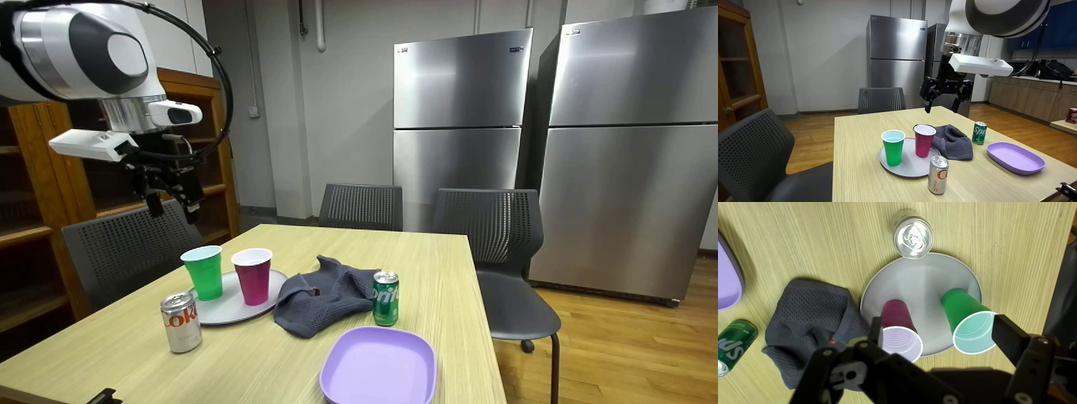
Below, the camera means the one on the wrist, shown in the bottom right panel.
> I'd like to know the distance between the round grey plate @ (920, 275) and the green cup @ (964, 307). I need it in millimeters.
112 mm
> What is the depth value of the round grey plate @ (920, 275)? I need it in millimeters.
417 mm
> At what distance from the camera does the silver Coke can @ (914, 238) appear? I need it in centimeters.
27.7 cm
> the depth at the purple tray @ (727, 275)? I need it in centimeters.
38.9 cm
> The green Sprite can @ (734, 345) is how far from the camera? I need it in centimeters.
39.0 cm
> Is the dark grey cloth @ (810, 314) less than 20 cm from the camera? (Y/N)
N
